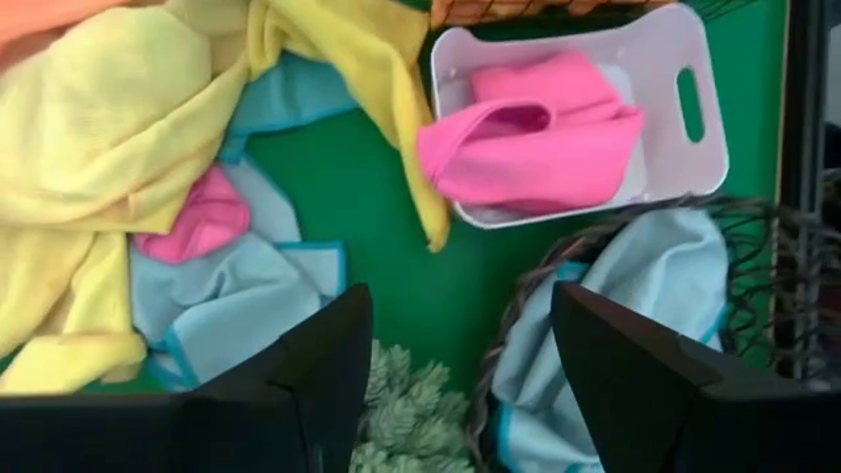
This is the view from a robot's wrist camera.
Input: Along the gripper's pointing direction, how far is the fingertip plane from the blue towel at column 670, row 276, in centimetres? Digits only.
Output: 15
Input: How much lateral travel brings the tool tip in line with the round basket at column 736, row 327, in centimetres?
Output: 26 to the right
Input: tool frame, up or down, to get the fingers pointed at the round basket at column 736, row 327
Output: down
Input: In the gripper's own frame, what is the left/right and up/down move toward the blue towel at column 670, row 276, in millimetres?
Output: 153 to the right; 65 down
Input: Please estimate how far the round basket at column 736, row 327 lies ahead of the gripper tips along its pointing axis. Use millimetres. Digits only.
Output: 211
